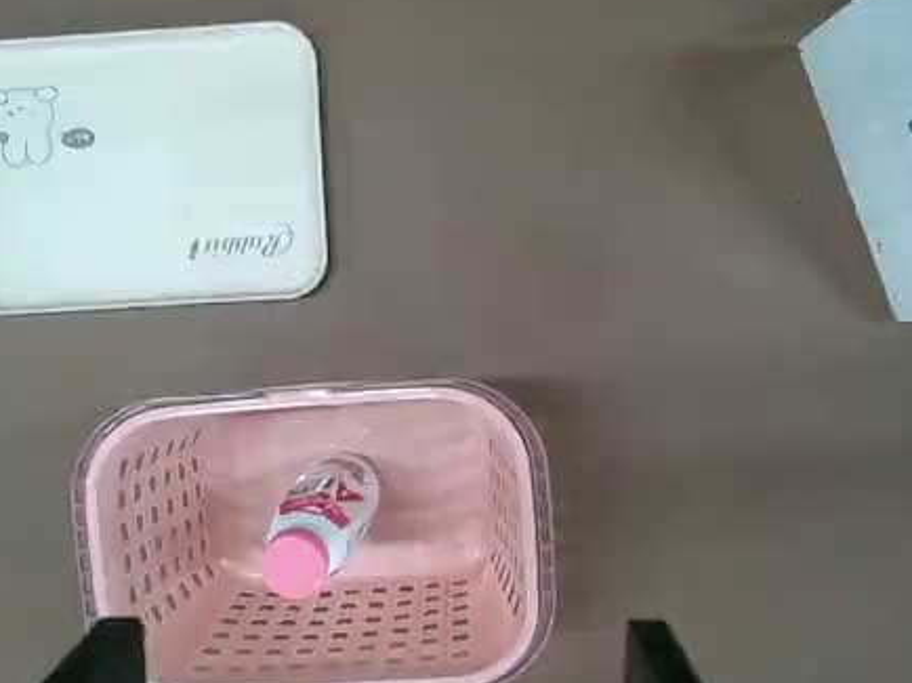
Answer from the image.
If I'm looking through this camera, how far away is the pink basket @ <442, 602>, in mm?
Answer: 629 mm
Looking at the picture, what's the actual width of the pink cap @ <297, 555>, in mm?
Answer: 38 mm
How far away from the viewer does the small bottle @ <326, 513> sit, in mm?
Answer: 510 mm
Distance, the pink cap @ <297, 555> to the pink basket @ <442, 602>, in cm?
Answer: 19.3 cm
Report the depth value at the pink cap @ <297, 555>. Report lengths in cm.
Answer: 47.1 cm
